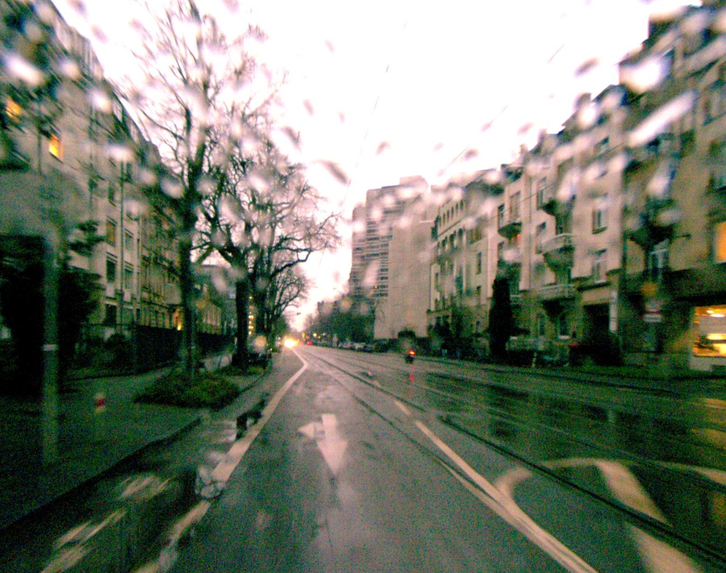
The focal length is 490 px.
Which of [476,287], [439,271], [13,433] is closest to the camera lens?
[13,433]

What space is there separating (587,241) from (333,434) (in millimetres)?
31068

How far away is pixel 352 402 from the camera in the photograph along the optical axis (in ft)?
41.6

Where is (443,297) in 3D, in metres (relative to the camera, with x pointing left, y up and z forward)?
(-9.97, -1.66, 63.96)

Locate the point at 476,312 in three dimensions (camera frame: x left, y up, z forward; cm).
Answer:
(-1180, -298, 5347)

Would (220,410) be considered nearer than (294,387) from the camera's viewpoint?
Yes

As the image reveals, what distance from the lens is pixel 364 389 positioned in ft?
52.1

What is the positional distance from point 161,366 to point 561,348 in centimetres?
2754

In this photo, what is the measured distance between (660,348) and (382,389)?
18.9m

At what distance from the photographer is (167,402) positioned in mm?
11212

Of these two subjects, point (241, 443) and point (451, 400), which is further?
point (451, 400)

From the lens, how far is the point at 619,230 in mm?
31507

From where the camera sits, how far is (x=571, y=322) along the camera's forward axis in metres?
35.3

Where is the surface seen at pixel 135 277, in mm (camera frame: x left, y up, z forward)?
(17905, 640, 37481)

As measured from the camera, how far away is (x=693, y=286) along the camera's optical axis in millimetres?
26023

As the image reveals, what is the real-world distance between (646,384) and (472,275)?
116 feet

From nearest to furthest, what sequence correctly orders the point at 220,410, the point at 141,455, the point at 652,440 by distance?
the point at 141,455 < the point at 220,410 < the point at 652,440

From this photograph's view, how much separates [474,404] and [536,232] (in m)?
32.4

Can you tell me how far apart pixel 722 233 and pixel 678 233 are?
221 cm

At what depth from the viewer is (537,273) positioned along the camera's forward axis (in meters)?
41.5

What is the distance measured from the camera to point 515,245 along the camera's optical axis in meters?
45.9

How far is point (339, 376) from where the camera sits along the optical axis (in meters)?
21.4

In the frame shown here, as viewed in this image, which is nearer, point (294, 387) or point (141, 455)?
point (141, 455)
